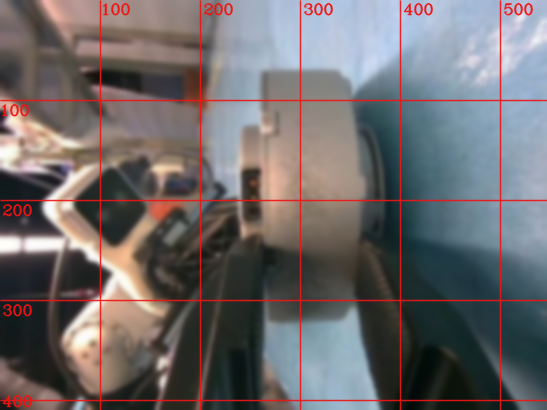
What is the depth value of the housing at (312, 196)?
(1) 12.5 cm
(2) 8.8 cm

2

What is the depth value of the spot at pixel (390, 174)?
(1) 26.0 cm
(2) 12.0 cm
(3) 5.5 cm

2

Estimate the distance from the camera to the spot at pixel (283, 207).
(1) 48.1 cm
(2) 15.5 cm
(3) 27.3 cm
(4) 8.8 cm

4

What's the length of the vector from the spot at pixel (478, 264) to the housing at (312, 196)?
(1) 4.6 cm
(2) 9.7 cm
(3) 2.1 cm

1

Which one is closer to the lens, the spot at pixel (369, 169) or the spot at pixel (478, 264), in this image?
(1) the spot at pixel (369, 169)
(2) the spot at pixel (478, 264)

2

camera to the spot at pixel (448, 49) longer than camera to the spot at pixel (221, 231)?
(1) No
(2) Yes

1

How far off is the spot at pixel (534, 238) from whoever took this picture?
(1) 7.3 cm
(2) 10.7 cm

1

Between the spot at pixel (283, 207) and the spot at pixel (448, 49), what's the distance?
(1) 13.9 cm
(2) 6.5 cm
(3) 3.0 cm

2

